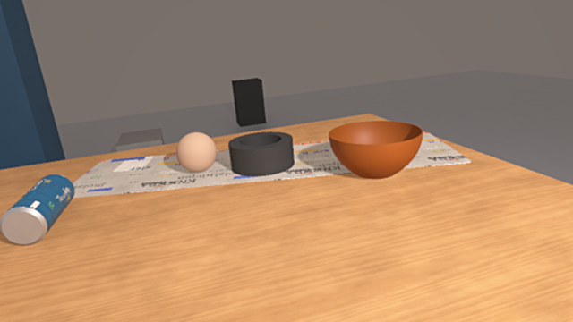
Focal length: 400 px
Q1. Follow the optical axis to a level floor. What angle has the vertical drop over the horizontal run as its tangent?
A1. 18 deg

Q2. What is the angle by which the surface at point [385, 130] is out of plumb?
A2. 11 deg

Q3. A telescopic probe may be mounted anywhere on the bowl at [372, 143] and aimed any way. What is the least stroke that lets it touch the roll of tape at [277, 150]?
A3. 7.4 centimetres

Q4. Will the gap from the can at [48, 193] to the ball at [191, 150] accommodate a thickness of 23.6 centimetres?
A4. no

